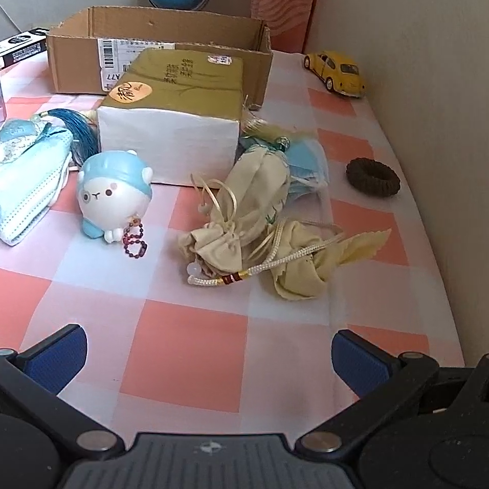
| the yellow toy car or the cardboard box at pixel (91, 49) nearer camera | the cardboard box |
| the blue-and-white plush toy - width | 1.7 inches |
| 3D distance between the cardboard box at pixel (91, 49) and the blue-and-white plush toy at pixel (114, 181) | 8.0 inches |
